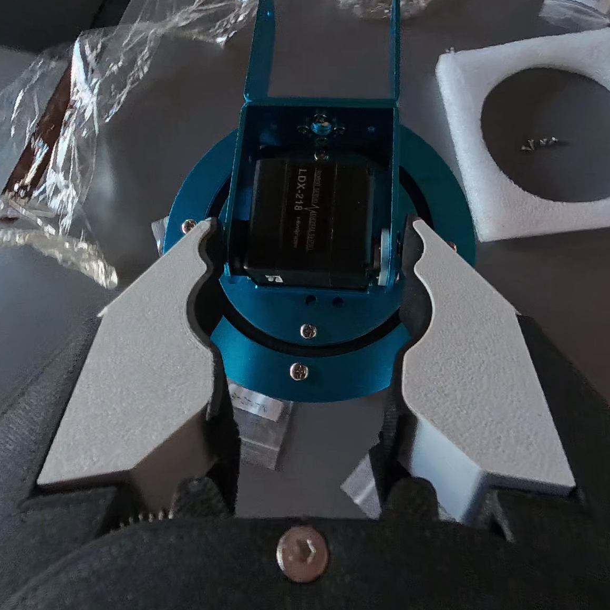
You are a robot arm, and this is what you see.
So is point <40, 333> further from the camera than 18 cm, would you say? Yes.
Point <80, 356> and point <372, 262>: which of them is farther from the lens? Point <372, 262>.
Can you tell if point <602, 76> is closer to the camera than point <37, 137>? Yes.
ok so point <527, 287> and point <600, 417>, which one is further away from the camera in this shot Point <527, 287>.
Compute the norm of the vector from point <527, 287> to point <80, 356>. Approximately 21.6 cm.
how far apart point <602, 76> and point <372, 262> Approximately 21.6 cm.
need distance point <37, 137> to point <600, 417> Approximately 31.9 cm.
